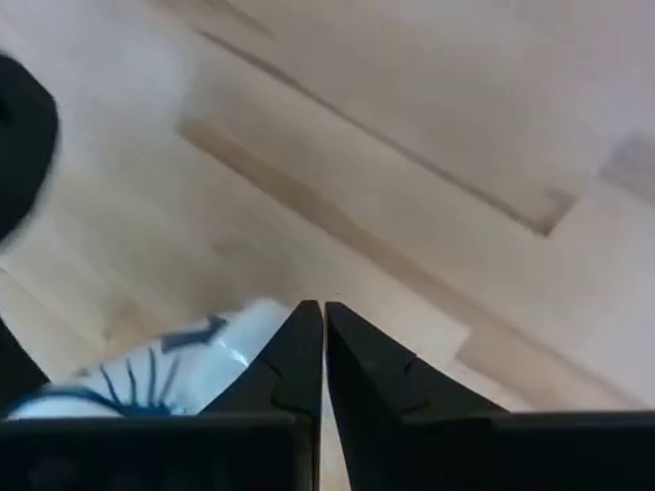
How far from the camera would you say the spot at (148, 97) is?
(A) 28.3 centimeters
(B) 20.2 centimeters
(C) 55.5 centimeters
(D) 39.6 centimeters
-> B
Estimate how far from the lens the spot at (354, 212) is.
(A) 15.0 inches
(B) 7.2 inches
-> B
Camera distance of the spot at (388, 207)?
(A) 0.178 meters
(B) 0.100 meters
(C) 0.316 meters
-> A
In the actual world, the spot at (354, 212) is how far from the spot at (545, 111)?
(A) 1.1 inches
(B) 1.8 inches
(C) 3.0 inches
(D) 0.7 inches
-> C
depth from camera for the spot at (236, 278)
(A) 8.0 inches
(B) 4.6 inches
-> A
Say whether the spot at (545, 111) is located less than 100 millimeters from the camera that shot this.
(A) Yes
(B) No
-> B
